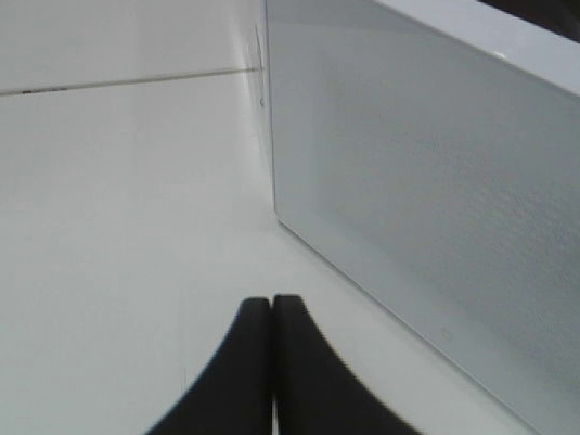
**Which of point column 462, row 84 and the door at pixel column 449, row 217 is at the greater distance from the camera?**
The door at pixel column 449, row 217

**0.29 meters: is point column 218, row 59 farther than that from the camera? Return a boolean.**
True

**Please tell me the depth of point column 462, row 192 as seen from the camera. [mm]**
293 millimeters

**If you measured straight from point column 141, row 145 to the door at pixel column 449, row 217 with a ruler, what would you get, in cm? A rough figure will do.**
38 centimeters

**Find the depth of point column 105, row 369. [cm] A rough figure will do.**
42 centimeters

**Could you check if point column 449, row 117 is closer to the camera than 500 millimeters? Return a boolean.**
True

